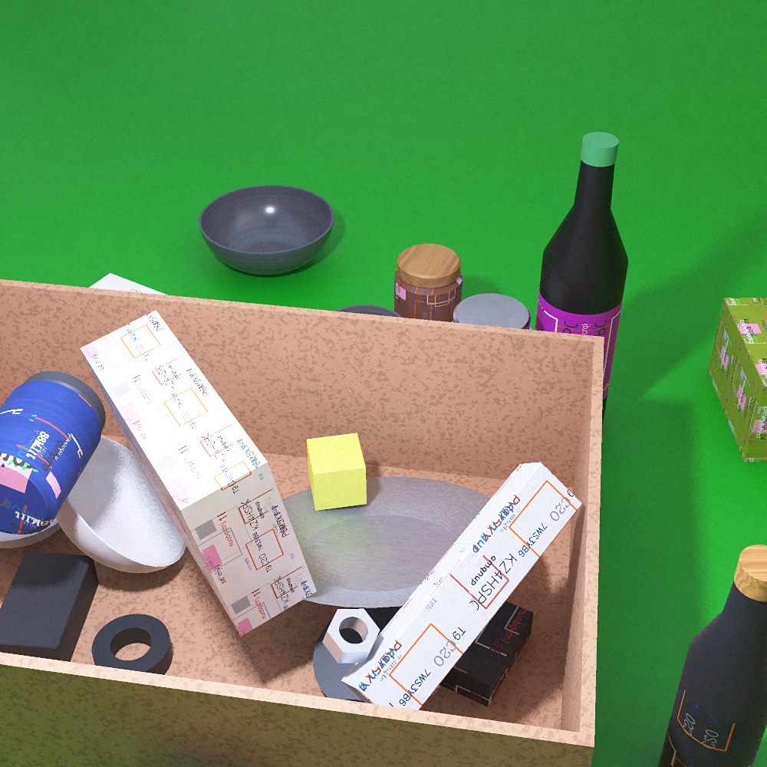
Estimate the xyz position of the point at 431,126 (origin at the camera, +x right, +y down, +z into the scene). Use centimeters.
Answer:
(6.9, -36.7, 164.8)

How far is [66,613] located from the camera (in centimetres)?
90.0

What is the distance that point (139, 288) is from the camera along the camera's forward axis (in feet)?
3.810

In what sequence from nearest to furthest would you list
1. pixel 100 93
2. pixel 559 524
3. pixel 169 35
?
pixel 559 524, pixel 100 93, pixel 169 35

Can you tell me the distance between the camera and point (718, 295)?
4.310 ft

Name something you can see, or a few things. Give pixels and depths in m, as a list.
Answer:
- box (202, 471): 0.749 m

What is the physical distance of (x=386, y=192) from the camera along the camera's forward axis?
59.06 inches

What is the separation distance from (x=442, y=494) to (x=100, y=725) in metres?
0.386

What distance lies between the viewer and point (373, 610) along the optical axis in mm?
904

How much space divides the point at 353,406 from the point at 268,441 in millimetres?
100

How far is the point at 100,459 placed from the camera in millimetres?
1011

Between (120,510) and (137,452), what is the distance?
0.573 ft

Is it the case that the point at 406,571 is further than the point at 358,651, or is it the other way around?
the point at 406,571

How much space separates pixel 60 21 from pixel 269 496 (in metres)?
1.460

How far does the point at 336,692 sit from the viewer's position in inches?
34.27

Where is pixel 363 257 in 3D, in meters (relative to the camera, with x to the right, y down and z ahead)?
(-0.024, -0.151, 1.377)

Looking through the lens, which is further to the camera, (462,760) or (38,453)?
(38,453)

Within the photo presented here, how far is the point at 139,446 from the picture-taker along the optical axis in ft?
2.573
